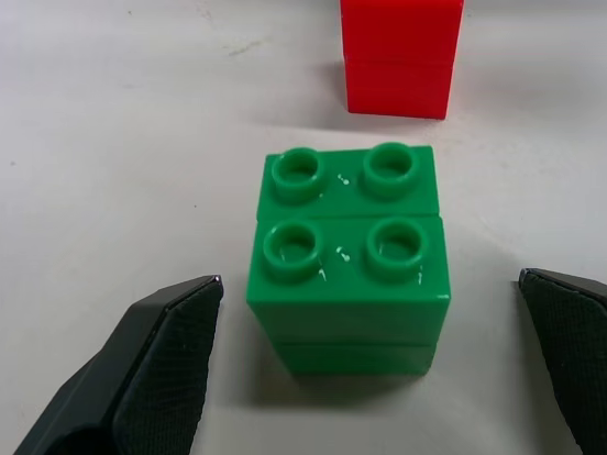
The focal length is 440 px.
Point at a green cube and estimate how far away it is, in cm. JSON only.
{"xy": [350, 290], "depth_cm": 7.1}
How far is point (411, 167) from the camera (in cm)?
8.0
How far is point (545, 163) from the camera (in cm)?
12.4
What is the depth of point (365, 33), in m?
0.114
